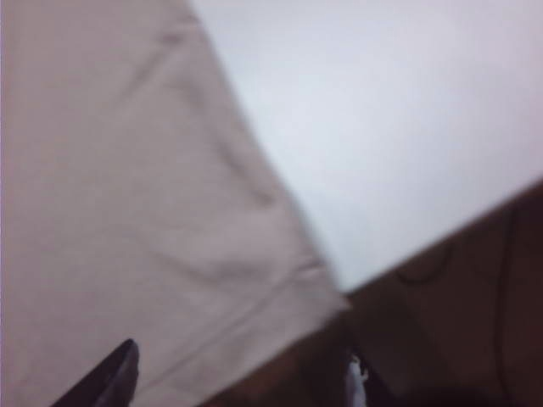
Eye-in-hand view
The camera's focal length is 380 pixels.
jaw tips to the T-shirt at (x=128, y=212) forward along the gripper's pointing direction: 11.8 cm
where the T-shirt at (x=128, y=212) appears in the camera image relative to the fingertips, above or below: above
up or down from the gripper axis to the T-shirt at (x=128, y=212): down
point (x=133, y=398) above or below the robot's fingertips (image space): below
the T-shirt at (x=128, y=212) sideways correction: left 7.7 cm
